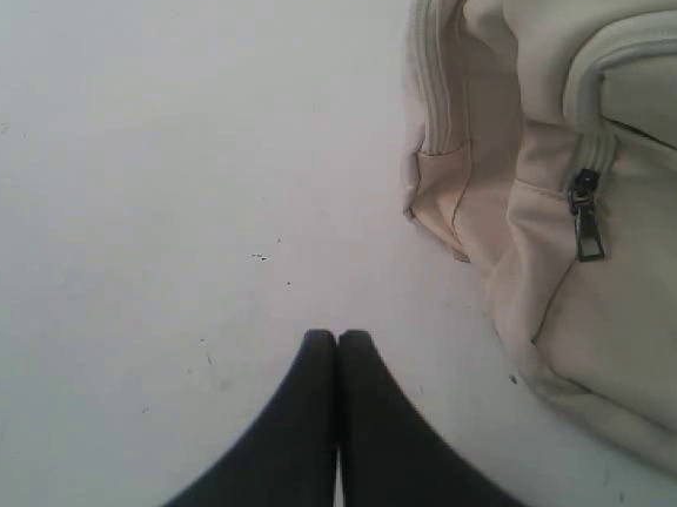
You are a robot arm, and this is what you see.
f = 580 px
| which farther the spot at pixel (471, 254) vs the spot at pixel (635, 340) | The spot at pixel (471, 254) |
| closer to camera (the spot at pixel (165, 27) vs the spot at pixel (603, 265)) | The spot at pixel (603, 265) |
| sensor-to-spot at pixel (549, 303) distance | 9.8 inches |
| the spot at pixel (435, 167) z distance from camera | 11.6 inches |
